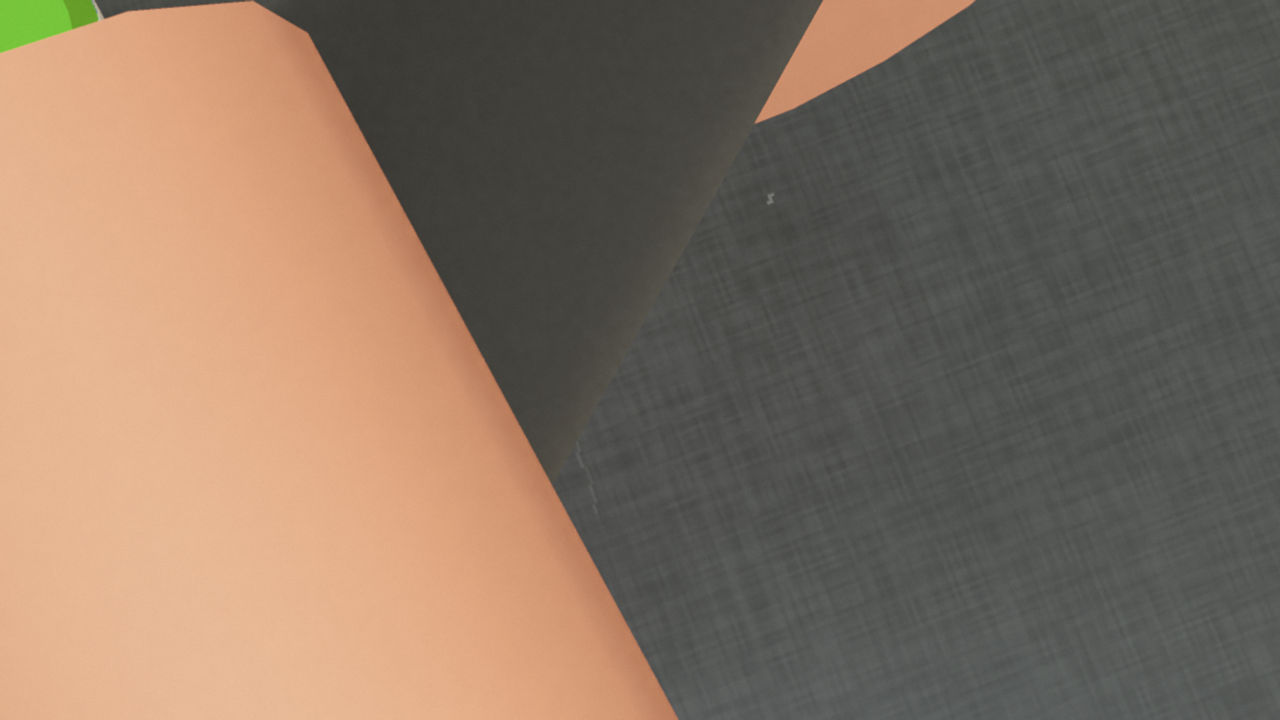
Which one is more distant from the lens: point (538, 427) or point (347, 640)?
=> Point (538, 427).
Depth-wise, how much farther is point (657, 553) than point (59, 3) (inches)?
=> 4.2 inches.
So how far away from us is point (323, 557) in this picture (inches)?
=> 9.2 inches.
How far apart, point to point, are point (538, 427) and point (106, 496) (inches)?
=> 2.2 inches.
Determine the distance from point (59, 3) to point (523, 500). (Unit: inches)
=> 10.9 inches.
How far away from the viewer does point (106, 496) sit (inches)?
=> 9.1 inches.
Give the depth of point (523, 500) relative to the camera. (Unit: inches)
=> 9.8 inches.
